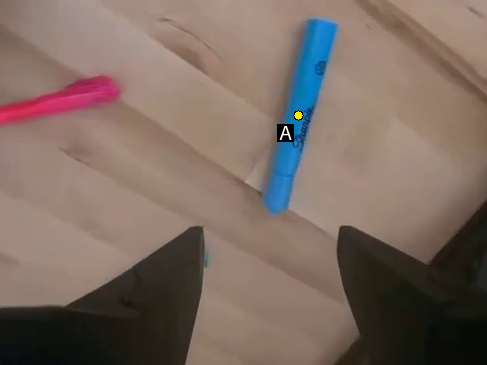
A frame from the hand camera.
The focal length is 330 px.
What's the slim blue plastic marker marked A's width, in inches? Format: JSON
{"result_in": 0.6}

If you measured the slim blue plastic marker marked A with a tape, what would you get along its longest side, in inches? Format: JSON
{"result_in": 4.8}

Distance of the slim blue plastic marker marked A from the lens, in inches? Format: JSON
{"result_in": 7.9}

